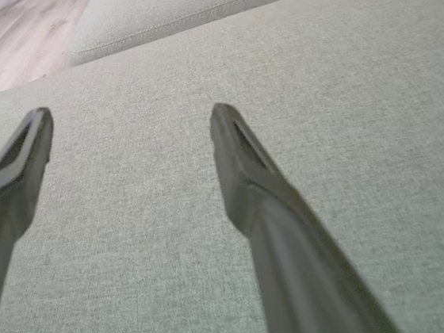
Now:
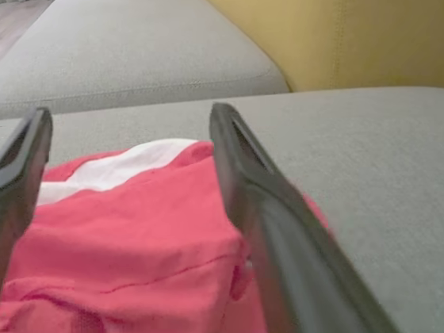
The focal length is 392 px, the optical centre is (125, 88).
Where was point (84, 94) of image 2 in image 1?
[172, 21]
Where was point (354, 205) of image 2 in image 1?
out of view
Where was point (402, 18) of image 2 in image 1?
out of view
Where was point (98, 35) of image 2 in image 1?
out of view
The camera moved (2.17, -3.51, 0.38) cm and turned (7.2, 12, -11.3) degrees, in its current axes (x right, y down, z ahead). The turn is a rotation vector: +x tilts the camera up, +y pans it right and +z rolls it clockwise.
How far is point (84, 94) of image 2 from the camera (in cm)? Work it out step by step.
Match in image 1: (172, 21)
Lens distortion: small
With the camera's turn undone = (172, 21) rotated by (-7.2, -12, 11.3) degrees = (97, 73)
Parallax in y = 73 - 94 = -21 px
Pixels from centre = 73 - 88 = -15 px
Depth = (focal length × move down - pixels from centre × move ahead) / parallax = (392 × (-3.51) - (-15) × 0.38) / (-21) = (-1375.92 - (-5.7)) / (-21) = -1370.22 / (-21) = 65.2 cm
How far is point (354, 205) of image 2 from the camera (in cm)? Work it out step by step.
Match in image 1: out of view, so can't triangulate
Depth ≈ 27.6 cm
